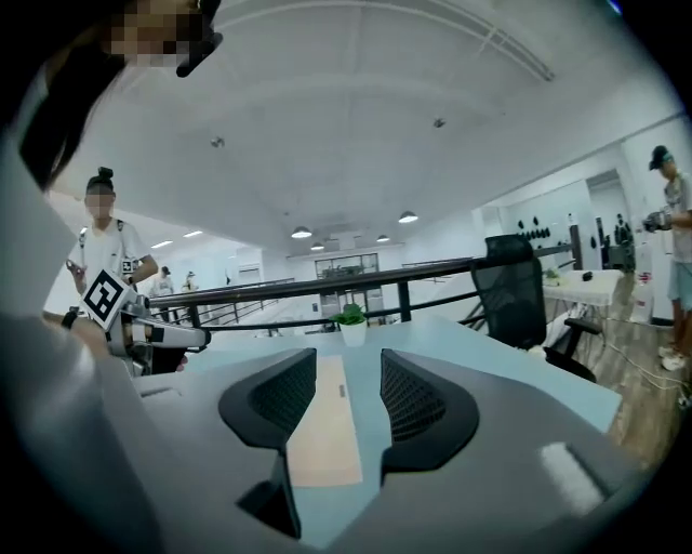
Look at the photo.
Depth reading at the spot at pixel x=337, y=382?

Around 0.315 m.

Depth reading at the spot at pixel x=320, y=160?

Around 3.007 m.

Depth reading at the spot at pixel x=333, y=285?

Around 0.868 m.

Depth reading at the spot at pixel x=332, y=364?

Around 0.396 m.

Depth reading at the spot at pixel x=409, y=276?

Around 0.892 m.

